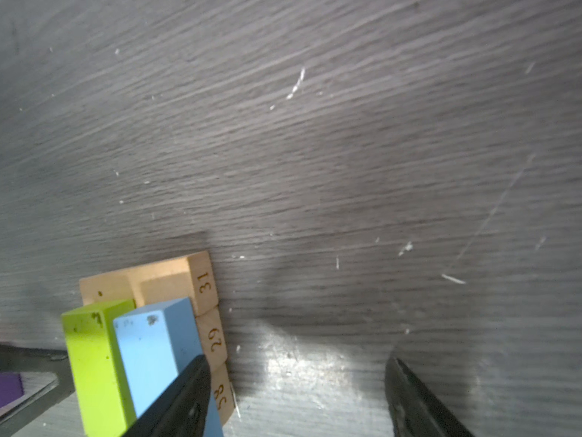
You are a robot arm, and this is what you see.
From the camera's view, to which side is the blue block at (157,332) displaced from the gripper, right or left?
Answer:
Left
On a round trip from its current spot to the lime green rectangular block at (94,356) and back, does the gripper's outbound leg head left in the camera view?
Answer:
Yes
